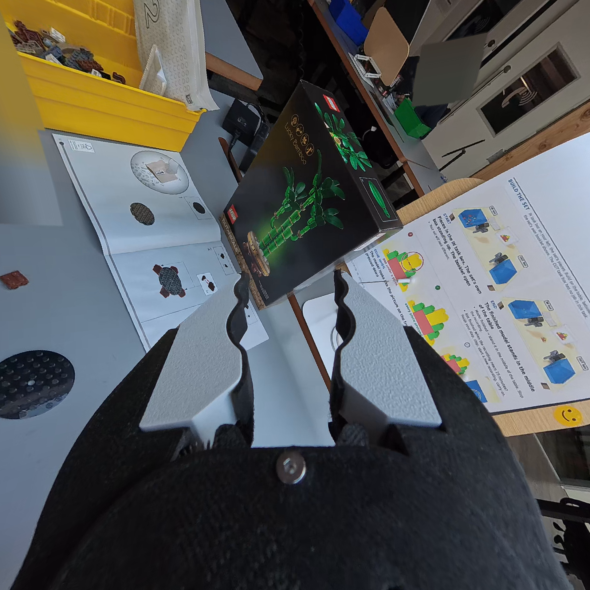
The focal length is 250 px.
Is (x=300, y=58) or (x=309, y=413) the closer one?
(x=309, y=413)

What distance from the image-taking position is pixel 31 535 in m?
0.213

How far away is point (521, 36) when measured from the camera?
2.984 meters

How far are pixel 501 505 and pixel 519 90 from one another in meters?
4.862

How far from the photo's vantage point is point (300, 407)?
1.377 feet

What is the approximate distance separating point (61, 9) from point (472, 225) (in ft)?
2.213

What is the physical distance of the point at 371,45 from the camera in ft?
5.305

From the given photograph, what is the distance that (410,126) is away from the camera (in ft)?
5.537

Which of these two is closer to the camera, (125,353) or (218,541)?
(218,541)

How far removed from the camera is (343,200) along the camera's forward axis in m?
0.271

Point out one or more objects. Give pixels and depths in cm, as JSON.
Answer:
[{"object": "black set box", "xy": [306, 198], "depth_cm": 30.5}, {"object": "round black studded plate", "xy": [32, 383], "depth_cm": 24.5}, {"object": "open instruction booklet", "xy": [153, 230], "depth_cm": 36.8}, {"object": "wooden board", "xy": [568, 130], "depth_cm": 170.6}, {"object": "bin", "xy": [96, 96], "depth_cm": 32.2}]

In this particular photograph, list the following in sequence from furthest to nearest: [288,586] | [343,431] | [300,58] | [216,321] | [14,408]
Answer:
1. [300,58]
2. [14,408]
3. [216,321]
4. [343,431]
5. [288,586]

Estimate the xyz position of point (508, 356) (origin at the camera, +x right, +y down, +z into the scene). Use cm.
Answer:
(27.6, 8.0, 32.0)

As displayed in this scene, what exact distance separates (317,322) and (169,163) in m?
0.405

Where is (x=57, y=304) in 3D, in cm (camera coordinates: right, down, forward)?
(-26.8, 1.0, 28.0)

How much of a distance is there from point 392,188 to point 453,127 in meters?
1.257

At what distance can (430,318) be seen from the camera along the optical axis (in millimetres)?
359

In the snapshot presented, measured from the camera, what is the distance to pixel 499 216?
1.038 feet
